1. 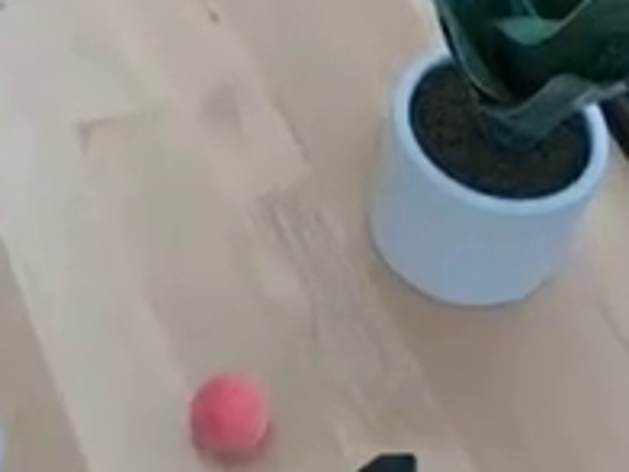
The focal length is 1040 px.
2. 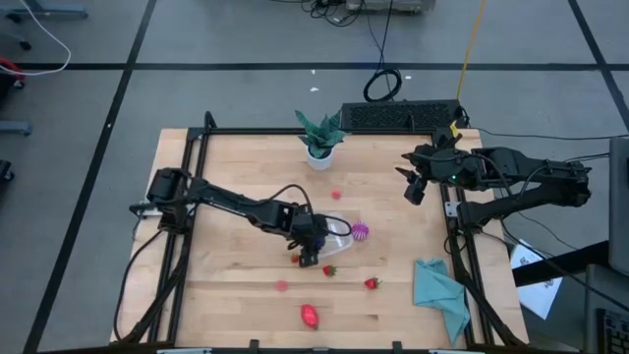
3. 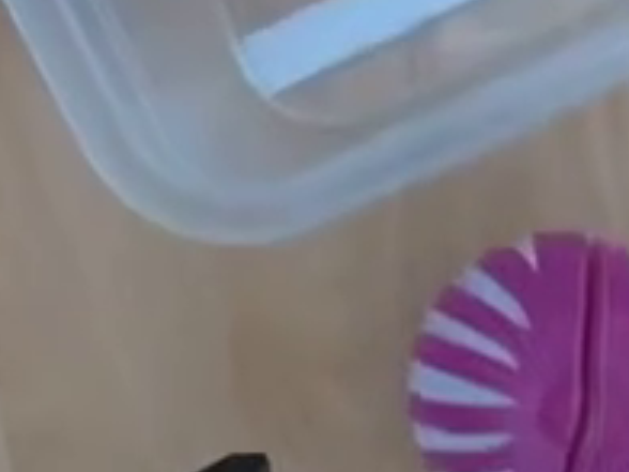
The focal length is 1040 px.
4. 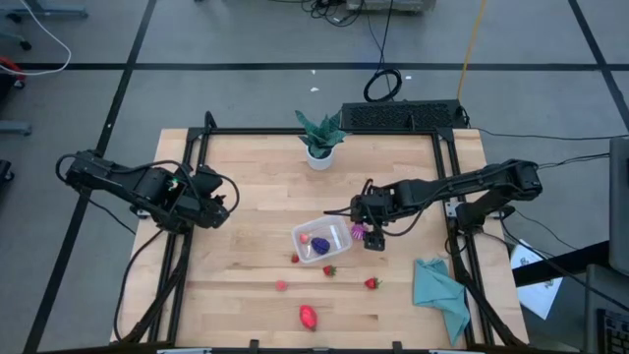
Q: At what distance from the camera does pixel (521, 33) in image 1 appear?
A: Roughly 33.7 cm.
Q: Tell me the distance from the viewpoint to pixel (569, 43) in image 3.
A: I'd estimate 19.8 cm.
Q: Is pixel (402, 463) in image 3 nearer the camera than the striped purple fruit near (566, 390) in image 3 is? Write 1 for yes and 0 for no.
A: 0
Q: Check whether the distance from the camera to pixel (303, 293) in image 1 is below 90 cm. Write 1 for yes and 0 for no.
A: 1
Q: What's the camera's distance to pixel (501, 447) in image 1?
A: Roughly 42.7 cm.
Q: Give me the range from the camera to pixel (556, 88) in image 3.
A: About 15.0 cm.
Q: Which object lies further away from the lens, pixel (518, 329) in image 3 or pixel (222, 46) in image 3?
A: Pixel (222, 46) in image 3 is the farther one.
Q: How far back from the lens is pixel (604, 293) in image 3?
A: Somewhere near 16.2 cm.
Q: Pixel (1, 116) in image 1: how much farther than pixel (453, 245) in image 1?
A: 6.9 cm more distance.
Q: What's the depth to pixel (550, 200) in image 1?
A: The camera is 41.5 cm from pixel (550, 200) in image 1.
